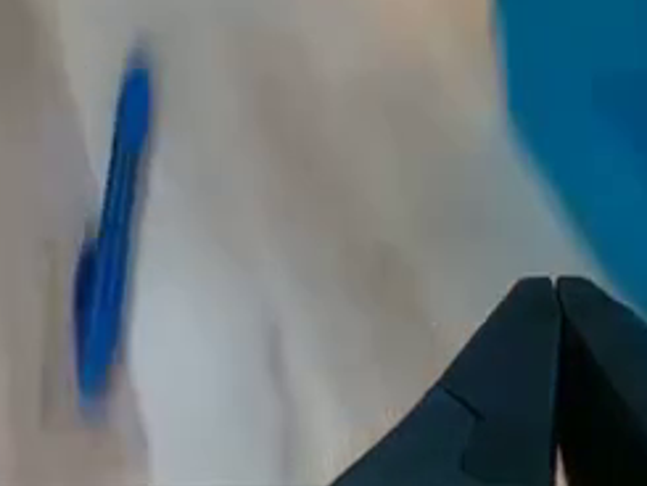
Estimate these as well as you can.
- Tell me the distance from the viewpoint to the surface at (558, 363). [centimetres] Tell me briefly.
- The distance between the lens and the surface at (558, 363) is 7.9 cm.
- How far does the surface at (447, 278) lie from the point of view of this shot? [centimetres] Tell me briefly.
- The surface at (447, 278) lies at roughly 27.6 cm from the camera.
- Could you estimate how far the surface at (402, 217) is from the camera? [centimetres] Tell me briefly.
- The surface at (402, 217) appears at a camera distance of 29.1 cm.
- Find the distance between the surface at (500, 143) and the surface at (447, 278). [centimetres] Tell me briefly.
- Measured in 3D, the distance from the surface at (500, 143) to the surface at (447, 278) is 6.0 cm.
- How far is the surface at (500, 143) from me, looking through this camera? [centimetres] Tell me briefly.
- The distance between the lens and the surface at (500, 143) is 30.5 cm.
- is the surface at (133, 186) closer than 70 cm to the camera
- yes
